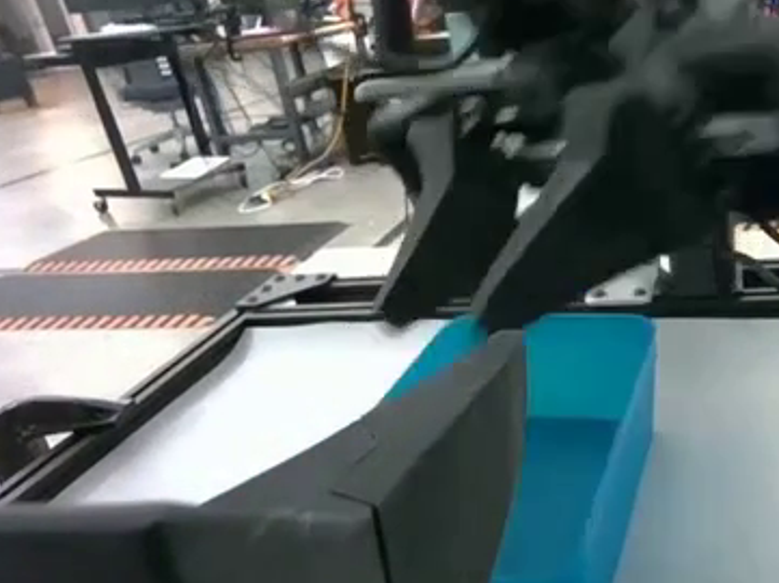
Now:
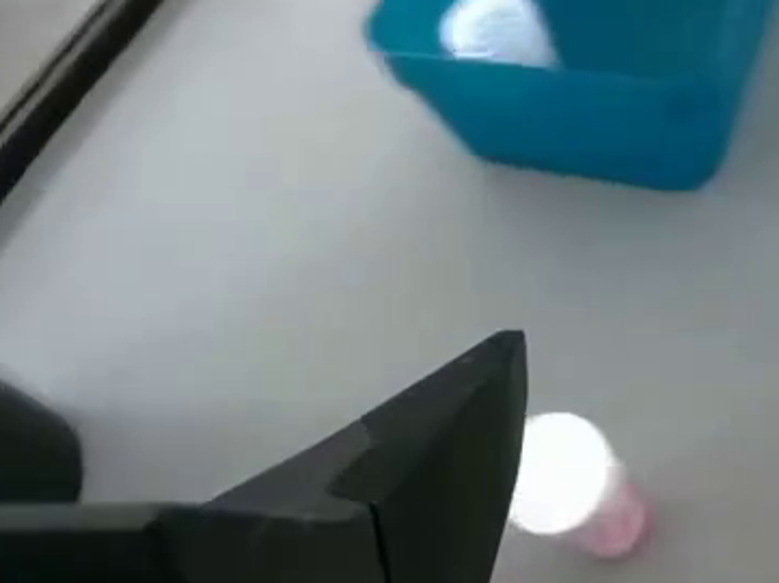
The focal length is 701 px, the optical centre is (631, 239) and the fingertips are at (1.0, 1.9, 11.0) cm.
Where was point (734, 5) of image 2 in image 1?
[597, 507]
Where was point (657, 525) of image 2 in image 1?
out of view
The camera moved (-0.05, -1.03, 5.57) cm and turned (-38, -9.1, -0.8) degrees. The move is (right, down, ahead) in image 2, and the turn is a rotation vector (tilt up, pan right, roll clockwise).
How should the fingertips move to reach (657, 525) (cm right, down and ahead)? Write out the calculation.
Match in image 1: out of view, so can't triangulate
Estimated depth ~ 19.4 cm
Right of the camera = (x - centre x) * depth / focal length = (657 - 631) * 19.4 / 701 = 0.7 cm
Down from the camera = (y - centre y) * depth / focal length = (525 - 239) * 19.4 / 701 = 7.9 cm
Offset = (right, down, depth) - fingertips = (0.7, 7.9, 19.4) - (1.0, 1.9, 11.0) = (-0.3, 6.0, 8.4) cm
Between the fingers? no
